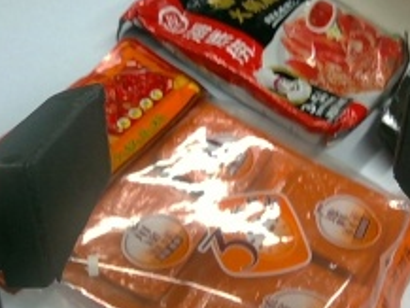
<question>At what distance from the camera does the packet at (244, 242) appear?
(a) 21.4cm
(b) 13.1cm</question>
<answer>(a)</answer>
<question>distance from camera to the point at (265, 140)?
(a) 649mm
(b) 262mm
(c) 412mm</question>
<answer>(b)</answer>
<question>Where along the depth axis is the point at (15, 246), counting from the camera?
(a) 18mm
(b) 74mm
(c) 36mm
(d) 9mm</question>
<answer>(b)</answer>
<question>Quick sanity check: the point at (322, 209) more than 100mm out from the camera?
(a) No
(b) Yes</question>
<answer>(b)</answer>
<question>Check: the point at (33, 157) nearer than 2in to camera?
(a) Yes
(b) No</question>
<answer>(b)</answer>
